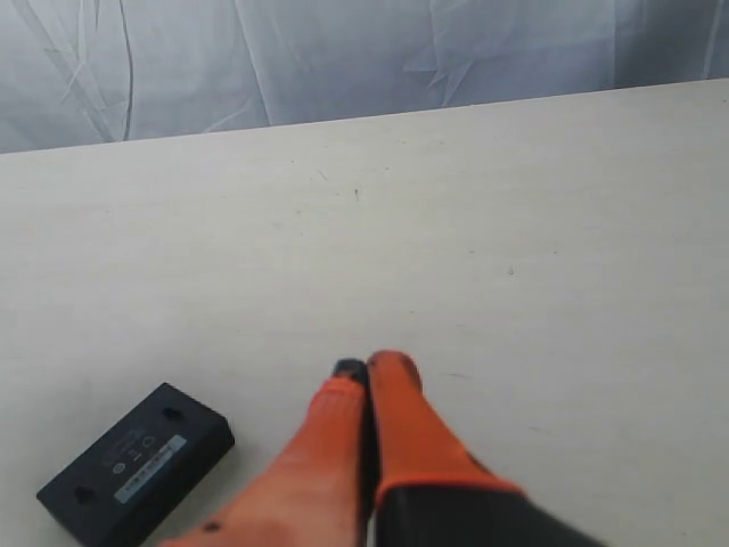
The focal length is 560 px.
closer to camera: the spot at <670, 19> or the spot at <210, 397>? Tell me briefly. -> Going with the spot at <210, 397>.
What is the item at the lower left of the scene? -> It is a black, rectangular, box-shaped object that resembles the underside of an electronic device.
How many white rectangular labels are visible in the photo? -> There is one white rectangular label visible.
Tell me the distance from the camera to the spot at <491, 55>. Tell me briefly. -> Depth: 28.3in.
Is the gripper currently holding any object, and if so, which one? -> The gripper does not appear to be holding any object.
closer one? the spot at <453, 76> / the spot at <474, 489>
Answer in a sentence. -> I'd say the spot at <474, 489>.
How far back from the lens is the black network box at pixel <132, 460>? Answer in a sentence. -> I'd say 11.8in.
